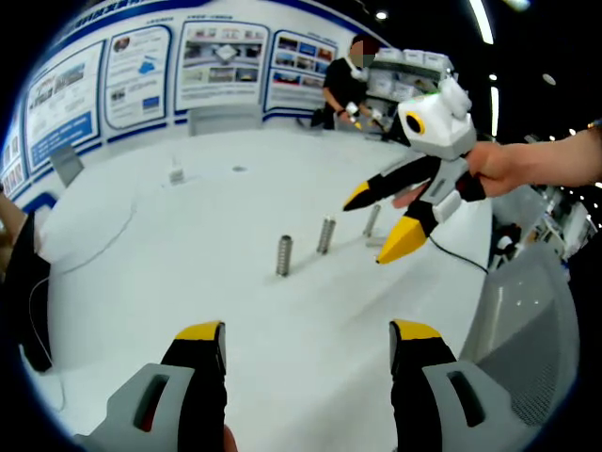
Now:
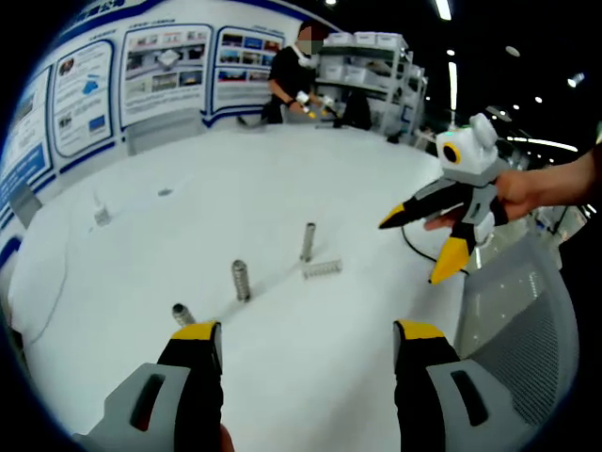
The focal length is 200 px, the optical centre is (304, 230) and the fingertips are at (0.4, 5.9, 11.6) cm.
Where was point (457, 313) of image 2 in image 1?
[473, 314]
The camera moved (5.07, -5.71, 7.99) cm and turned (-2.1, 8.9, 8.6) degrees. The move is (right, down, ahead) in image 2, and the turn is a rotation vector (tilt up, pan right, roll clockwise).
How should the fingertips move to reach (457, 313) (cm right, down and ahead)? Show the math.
Match in image 1: (473, 314)
Lens distortion: too large to triangulate
Estimated depth ≈ 20.9 cm
Right of the camera ≈ 22.4 cm
Down from the camera ≈ 12.1 cm
From the fingertips = (right, down, depth) - fingertips = (22.4, 12.1, 20.9) - (0.4, 5.9, 11.6) = (22.0, 6.2, 9.3) cm
Between the fingers? no
